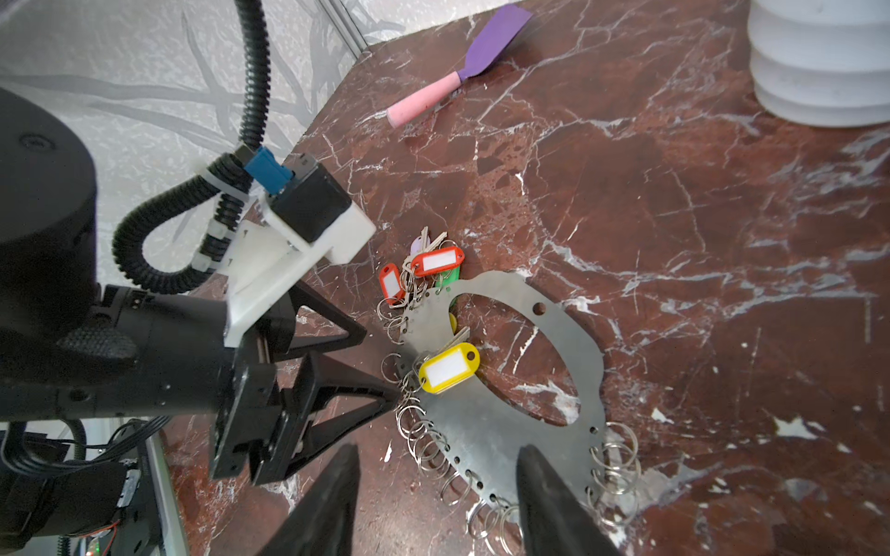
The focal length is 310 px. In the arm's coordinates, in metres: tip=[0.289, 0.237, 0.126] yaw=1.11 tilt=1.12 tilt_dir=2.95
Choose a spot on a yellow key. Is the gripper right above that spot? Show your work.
Yellow key: at (452, 365)
Going straight down, the gripper lands at: (532, 478)
Offset right in the image ~ -0.042 m
Offset up in the image ~ 0.066 m
Image right, in the arm's axes = (cos(yaw), sin(yaw)) = (cos(1.11), sin(1.11)) = (0.445, 0.896)
Image up, in the arm's axes = (-sin(yaw), cos(yaw)) = (-0.896, 0.445)
Move = offset right * image right + offset up * image up = -0.042 * (0.445, 0.896) + 0.066 * (-0.896, 0.445) = (-0.078, -0.008) m
Goal = tip + move = (0.289, 0.237) + (-0.078, -0.008) = (0.211, 0.229) m
Length of the move = sqrt((-0.078)**2 + (-0.008)**2) = 0.078 m
Lined up (within 0.02 m)? 0.078 >= 0.02, so no
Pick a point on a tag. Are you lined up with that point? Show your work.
Tag: at (437, 261)
Going straight down, the gripper lands at: (532, 478)
Offset right in the image ~ -0.051 m
Offset up in the image ~ 0.156 m
Image right, in the arm's axes = (cos(yaw), sin(yaw)) = (cos(1.11), sin(1.11)) = (0.445, 0.896)
Image up, in the arm's axes = (-sin(yaw), cos(yaw)) = (-0.896, 0.445)
Move = offset right * image right + offset up * image up = -0.051 * (0.445, 0.896) + 0.156 * (-0.896, 0.445) = (-0.162, 0.024) m
Goal = tip + move = (0.289, 0.237) + (-0.162, 0.024) = (0.127, 0.261) m
Length of the move = sqrt((-0.162)**2 + 0.024**2) = 0.164 m
Lined up (within 0.02 m)? 0.164 >= 0.02, so no
